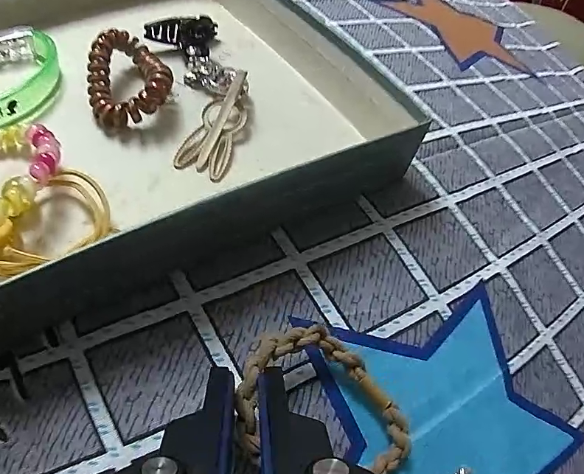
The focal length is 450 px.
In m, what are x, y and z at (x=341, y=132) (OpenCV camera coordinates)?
(0.024, -0.051, 0.218)

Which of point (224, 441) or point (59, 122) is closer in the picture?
point (224, 441)

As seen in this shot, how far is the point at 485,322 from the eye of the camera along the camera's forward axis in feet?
0.567

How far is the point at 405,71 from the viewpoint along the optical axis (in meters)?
0.273

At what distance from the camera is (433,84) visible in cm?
27.2

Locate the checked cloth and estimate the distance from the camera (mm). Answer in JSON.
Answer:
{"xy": [575, 232], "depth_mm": 224}

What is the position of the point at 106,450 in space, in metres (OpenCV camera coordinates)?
(-0.054, 0.062, 0.115)

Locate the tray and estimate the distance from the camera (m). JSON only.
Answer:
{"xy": [66, 291], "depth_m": 0.121}

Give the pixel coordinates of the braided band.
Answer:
(361, 387)

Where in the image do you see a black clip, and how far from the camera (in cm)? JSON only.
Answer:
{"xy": [181, 29], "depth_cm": 21.2}

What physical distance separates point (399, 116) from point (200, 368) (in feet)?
0.448

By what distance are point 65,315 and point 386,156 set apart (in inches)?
5.30

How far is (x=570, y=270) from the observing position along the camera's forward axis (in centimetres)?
20.5

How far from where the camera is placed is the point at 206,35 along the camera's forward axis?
218 millimetres

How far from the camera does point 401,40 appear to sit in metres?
0.299

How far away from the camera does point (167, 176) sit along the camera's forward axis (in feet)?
0.575

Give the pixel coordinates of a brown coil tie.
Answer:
(129, 85)

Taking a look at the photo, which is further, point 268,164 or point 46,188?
point 268,164

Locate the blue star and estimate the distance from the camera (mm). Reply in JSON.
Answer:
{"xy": [457, 402], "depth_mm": 150}

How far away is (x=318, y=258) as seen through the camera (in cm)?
17.3

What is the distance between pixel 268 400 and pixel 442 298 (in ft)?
0.329

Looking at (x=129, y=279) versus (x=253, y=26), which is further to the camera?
(x=253, y=26)

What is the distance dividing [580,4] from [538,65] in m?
1.000
